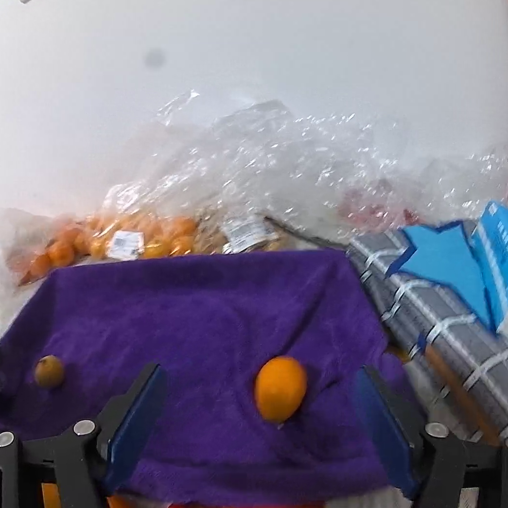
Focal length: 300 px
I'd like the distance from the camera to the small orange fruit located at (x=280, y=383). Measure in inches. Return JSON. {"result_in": 6.8}
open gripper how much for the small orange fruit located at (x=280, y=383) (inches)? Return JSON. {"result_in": 1.2}
